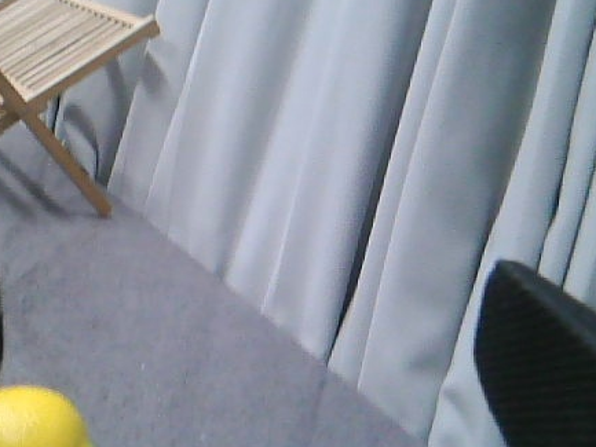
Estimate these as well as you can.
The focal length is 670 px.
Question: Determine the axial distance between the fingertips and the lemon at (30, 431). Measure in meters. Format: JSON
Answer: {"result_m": 0.17}

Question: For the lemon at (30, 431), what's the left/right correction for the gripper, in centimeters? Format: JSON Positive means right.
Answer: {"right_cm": -11}

